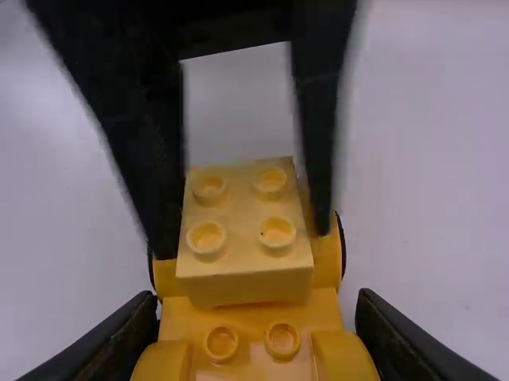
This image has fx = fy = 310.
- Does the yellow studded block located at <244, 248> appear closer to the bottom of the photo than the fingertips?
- No.
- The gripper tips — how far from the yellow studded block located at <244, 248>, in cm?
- About 2.8 cm.
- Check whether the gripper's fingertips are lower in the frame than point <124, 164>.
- Yes.
